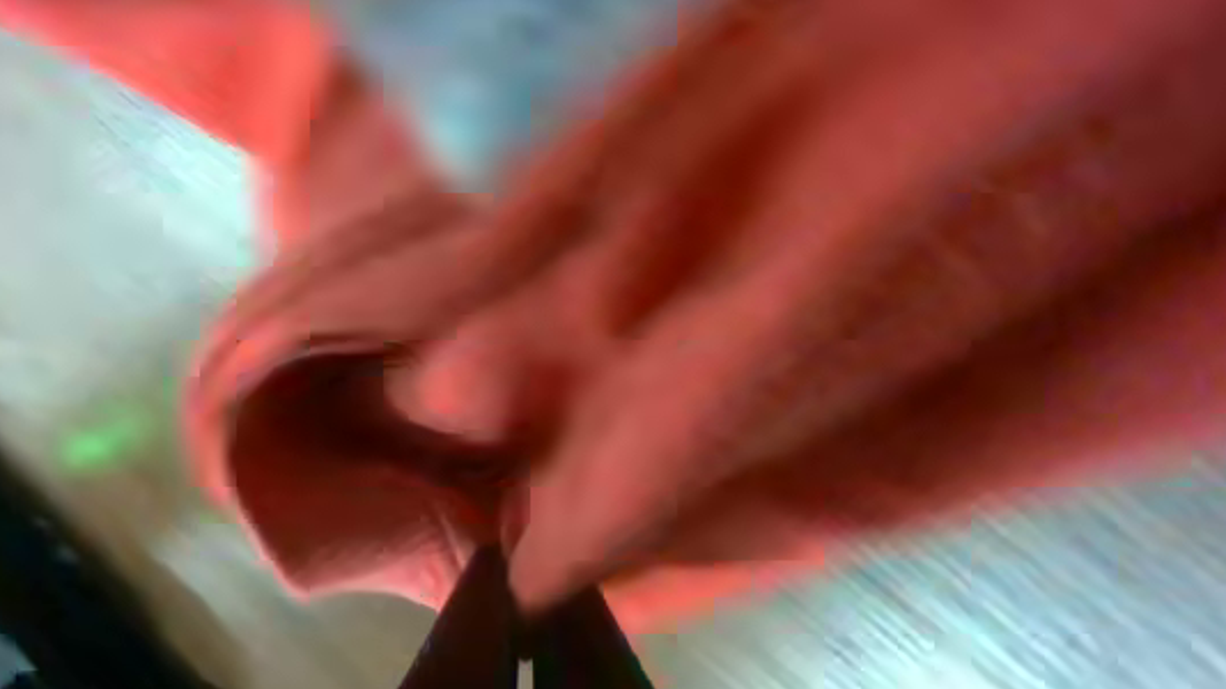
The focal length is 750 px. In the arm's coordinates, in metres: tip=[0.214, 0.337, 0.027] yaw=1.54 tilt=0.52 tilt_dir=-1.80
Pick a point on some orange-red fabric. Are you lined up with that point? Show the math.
Orange-red fabric: pixel (855, 292)
Spot straight below the gripper: (632, 453)
Offset right in the image ≈ 0.031 m
Offset up in the image ≈ 0.035 m
Image right, in the arm's axes = (cos(yaw), sin(yaw)) = (cos(1.54), sin(1.54)) = (0.031, 1.000)
Image up, in the arm's axes = (-sin(yaw), cos(yaw)) = (-1.000, 0.031)
Move = offset right × image right + offset up × image up = 0.031 × (0.031, 1.000) + 0.035 × (-1.000, 0.031) = (-0.034, 0.032) m
New position = tip + move = (0.214, 0.337) + (-0.034, 0.032) = (0.180, 0.369) m
Distance to move = √((-0.034)² + 0.032²) = 0.047 m
Lined up (within 0.02 m)? 0.047 ≥ 0.02, so no
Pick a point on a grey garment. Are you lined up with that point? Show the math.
Grey garment: pixel (497, 1)
Spot straight below the gripper: (632, 453)
Offset right in the image ≈ -0.023 m
Offset up in the image ≈ 0.071 m
Image right, in the arm's axes = (cos(yaw), sin(yaw)) = (cos(1.54), sin(1.54)) = (0.031, 1.000)
Image up, in the arm's axes = (-sin(yaw), cos(yaw)) = (-1.000, 0.031)
Move = offset right × image right + offset up × image up = -0.023 × (0.031, 1.000) + 0.071 × (-1.000, 0.031) = (-0.072, -0.021) m
New position = tip + move = (0.214, 0.337) + (-0.072, -0.021) = (0.142, 0.316) m
Distance to move = √((-0.072)² + (-0.021)²) = 0.075 m
Lined up (within 0.02 m)? 0.075 ≥ 0.02, so no
